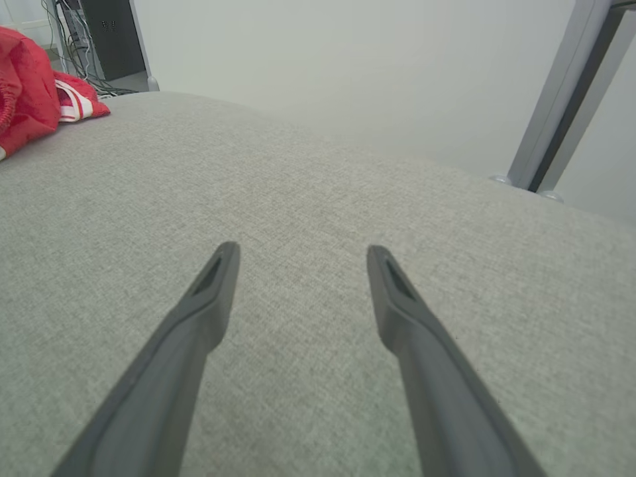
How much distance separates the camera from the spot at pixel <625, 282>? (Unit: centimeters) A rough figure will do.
It's about 16 centimeters away.
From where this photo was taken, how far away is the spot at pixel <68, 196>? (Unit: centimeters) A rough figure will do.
20 centimeters.
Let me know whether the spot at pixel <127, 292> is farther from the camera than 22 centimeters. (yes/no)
No.
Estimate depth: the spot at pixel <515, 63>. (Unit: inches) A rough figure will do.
Around 17 inches.
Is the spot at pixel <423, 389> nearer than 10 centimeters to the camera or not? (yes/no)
Yes.
